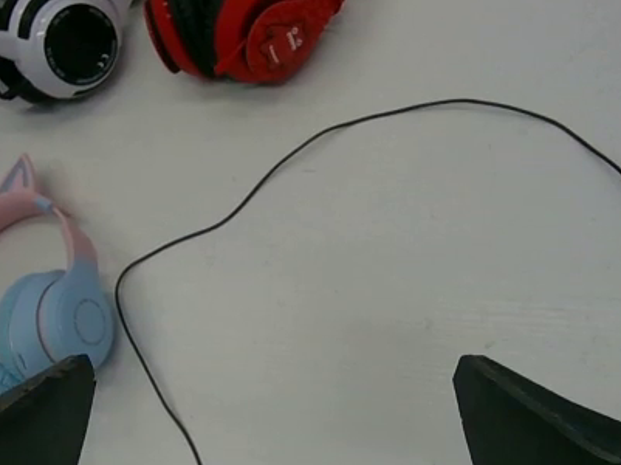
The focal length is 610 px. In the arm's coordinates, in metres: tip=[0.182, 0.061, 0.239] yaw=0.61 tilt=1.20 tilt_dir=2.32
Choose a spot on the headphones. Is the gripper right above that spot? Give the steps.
Headphones: at (53, 315)
Spot straight below the gripper: (415, 429)
Error right in the image ≈ -0.221 m
Error up in the image ≈ 0.075 m
Image right, in the arm's axes = (cos(yaw), sin(yaw)) = (cos(0.61), sin(0.61)) = (0.820, 0.573)
Image up, in the arm's axes = (-sin(yaw), cos(yaw)) = (-0.573, 0.820)
Move = error right × image right + error up × image up = -0.221 × (0.820, 0.573) + 0.075 × (-0.573, 0.820) = (-0.224, -0.065) m
Target = tip + move = (0.182, 0.061) + (-0.224, -0.065) = (-0.042, -0.004) m
Length of the move = √((-0.224)² + (-0.065)²) = 0.233 m
Lined up (within 0.02 m)? 0.233 ≥ 0.02, so no
